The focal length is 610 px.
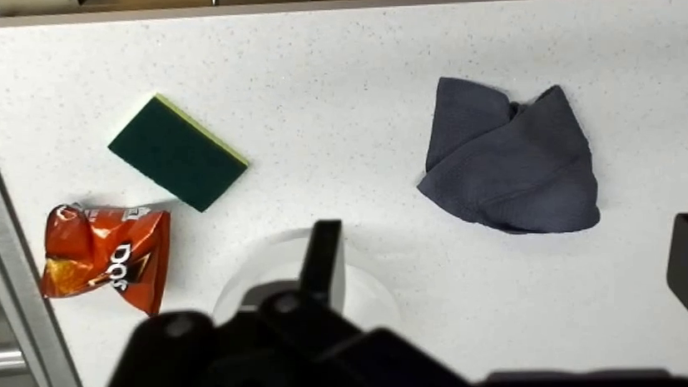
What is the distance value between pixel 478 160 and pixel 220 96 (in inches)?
10.30

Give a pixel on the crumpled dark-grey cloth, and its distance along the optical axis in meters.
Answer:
(512, 171), 0.608 meters

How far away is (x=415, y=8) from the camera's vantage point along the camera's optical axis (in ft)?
1.819

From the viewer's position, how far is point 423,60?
580 millimetres

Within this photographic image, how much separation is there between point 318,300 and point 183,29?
1.582 feet

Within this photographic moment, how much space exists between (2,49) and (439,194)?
1.387ft

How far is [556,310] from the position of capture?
0.764 metres

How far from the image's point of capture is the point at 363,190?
65.0 cm

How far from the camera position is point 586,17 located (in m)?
0.568

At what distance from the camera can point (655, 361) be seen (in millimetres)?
830

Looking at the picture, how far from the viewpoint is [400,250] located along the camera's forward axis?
2.277 feet

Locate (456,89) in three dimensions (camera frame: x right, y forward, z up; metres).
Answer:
(0.111, 0.593, 0.103)

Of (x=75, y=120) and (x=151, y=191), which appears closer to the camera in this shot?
(x=75, y=120)

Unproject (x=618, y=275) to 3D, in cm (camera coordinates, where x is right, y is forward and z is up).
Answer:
(34.4, 74.1, -10.2)

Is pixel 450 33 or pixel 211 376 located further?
pixel 450 33

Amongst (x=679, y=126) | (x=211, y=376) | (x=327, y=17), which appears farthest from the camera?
(x=679, y=126)

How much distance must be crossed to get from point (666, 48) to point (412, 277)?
0.369 metres

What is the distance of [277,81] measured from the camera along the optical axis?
1.908 feet
